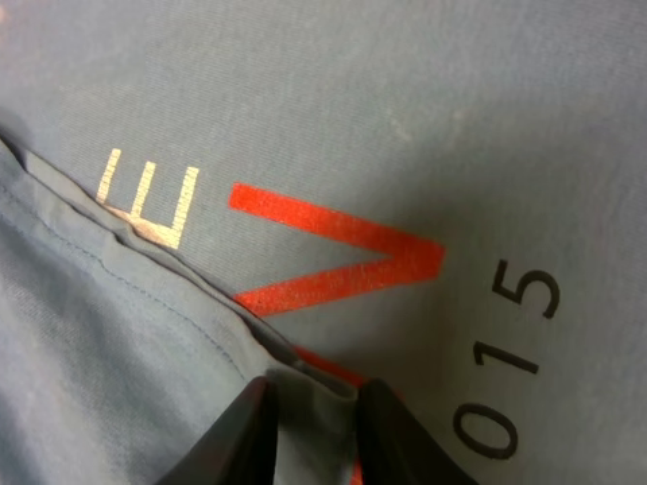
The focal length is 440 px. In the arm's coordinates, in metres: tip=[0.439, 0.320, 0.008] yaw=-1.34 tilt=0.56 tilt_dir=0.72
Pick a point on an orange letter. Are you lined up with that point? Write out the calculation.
Orange letter: at (353, 280)
Spot straight below the gripper: (323, 391)
Gap right in the picture ≈ 0.006 m
Gap up in the picture ≈ 0.025 m
Picture right, in the arm's axes = (cos(yaw), sin(yaw)) = (cos(-1.34), sin(-1.34)) = (0.229, -0.973)
Picture up, in the arm's axes = (-sin(yaw), cos(yaw)) = (0.973, 0.229)
Move = gap right · picture right + gap up · picture up = 0.006 · (0.229, -0.973) + 0.025 · (0.973, 0.229) = (0.026, 0.000) m
Goal = tip + move = (0.439, 0.320) + (0.026, 0.000) = (0.465, 0.320) m
Length of the move = √(0.026² + 0.000²) = 0.026 m
Lined up (within 0.02 m)? 0.026 ≥ 0.02, so no
